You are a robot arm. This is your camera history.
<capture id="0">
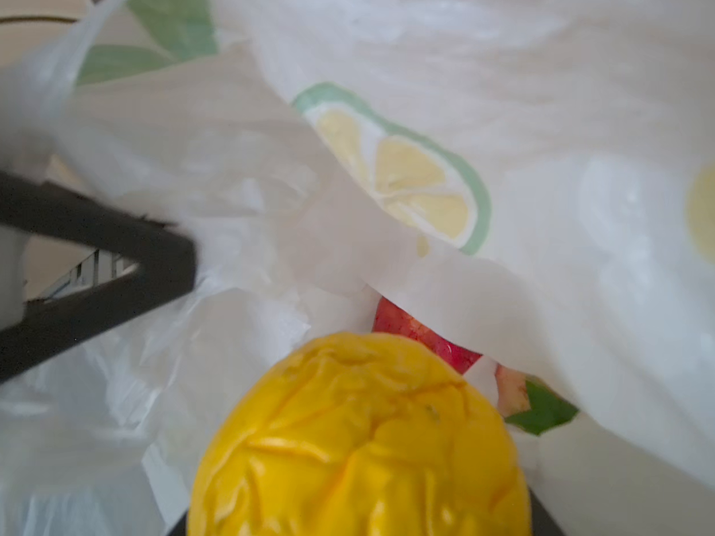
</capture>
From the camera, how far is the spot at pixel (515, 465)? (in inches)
Roughly 3 in.
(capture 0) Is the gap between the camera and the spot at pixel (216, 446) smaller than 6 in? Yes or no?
Yes.
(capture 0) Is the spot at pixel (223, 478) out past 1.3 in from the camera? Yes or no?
Yes.
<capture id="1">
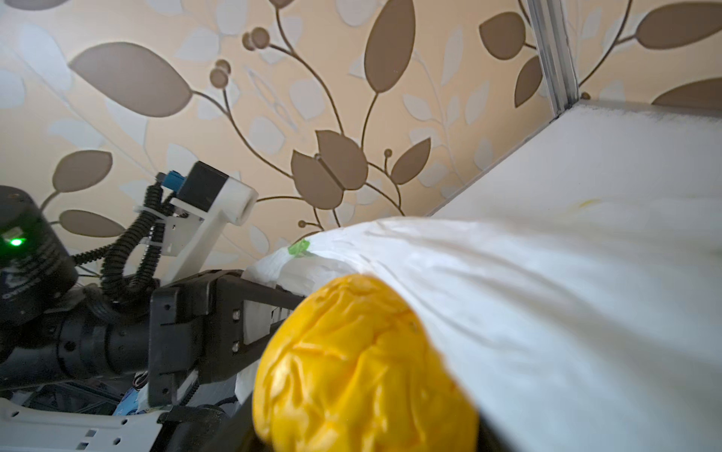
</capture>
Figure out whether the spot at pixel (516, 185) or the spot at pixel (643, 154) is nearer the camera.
The spot at pixel (643, 154).
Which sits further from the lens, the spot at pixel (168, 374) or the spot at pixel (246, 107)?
The spot at pixel (246, 107).
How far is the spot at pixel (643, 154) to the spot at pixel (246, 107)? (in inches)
Roughly 23 in.
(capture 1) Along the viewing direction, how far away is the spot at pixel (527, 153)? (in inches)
Roughly 18 in.
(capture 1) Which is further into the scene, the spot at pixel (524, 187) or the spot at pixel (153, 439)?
The spot at pixel (524, 187).
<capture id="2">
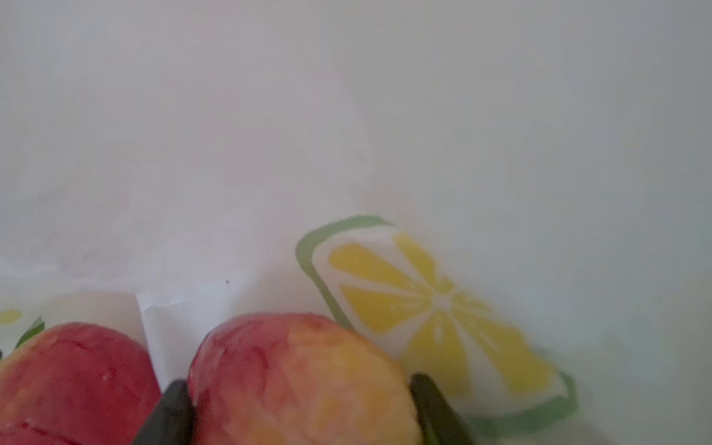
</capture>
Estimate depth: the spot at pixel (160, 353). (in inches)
Roughly 5 in.
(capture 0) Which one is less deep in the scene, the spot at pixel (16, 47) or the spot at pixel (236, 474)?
The spot at pixel (236, 474).
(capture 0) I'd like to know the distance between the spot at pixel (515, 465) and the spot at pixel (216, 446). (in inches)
Roughly 2 in.
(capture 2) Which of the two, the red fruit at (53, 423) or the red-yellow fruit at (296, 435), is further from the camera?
The red fruit.
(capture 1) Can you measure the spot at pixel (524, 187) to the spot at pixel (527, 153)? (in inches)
Roughly 3 in.
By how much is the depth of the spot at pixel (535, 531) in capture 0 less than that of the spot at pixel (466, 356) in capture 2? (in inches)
2 in.
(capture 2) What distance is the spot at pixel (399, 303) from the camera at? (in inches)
Roughly 5 in.
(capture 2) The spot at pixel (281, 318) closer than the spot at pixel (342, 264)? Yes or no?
Yes.
